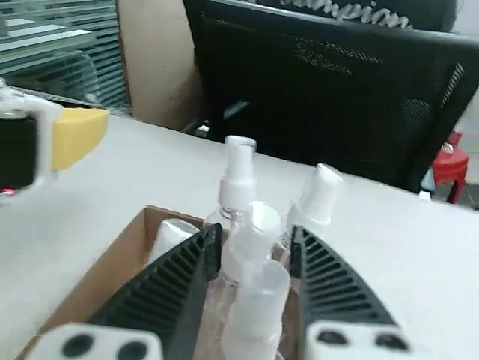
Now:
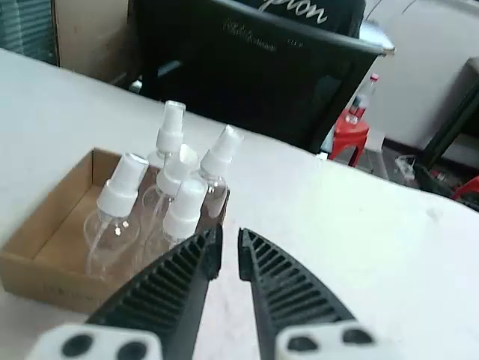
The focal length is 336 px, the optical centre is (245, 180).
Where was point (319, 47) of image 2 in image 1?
[413, 62]
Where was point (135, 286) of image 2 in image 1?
on the gripper
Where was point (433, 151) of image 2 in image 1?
out of view
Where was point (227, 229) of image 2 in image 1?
hidden
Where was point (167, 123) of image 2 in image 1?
[231, 168]
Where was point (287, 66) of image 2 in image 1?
[371, 90]
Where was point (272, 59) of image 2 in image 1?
[352, 85]
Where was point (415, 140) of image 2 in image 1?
out of view
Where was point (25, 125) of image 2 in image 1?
[81, 182]
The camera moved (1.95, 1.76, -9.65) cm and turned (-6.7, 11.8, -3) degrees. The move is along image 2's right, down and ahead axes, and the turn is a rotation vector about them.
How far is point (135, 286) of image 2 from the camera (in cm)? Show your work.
Match in image 1: it moves with the camera, so can't triangulate
Estimated depth ≈ 9.5 cm
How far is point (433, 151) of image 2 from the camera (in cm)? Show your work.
Match in image 1: out of view, so can't triangulate
Estimated depth ≈ 228.1 cm
